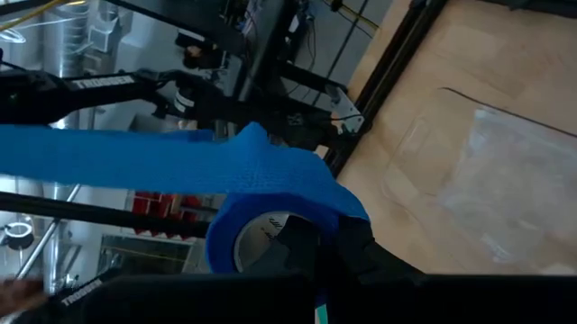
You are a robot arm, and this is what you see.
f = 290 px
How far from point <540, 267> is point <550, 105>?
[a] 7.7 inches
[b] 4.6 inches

a

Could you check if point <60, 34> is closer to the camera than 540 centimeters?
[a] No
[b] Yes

b

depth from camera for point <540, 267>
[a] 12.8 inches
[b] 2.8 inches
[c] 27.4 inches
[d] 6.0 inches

a

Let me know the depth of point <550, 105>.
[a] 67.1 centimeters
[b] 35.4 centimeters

b

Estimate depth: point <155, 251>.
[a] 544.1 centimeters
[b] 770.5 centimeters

a

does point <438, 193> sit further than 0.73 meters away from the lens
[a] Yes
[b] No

b

